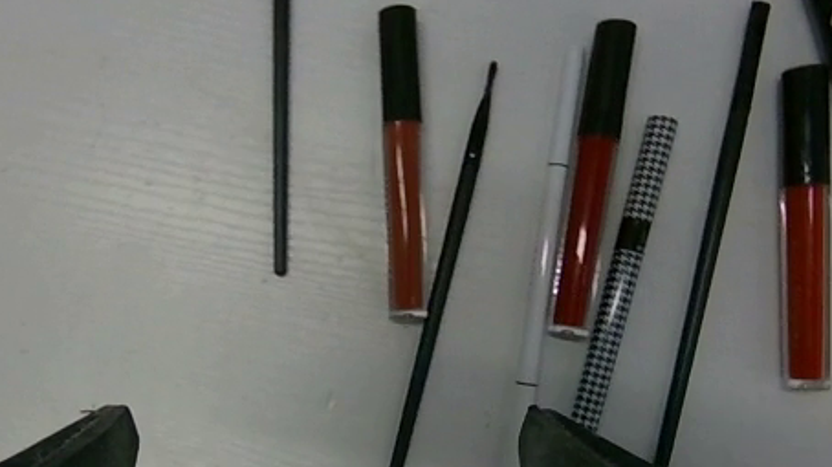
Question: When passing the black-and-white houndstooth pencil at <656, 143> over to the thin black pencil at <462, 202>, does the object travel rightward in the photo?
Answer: no

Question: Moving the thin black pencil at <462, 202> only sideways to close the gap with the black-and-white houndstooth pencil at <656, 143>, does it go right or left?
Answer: right

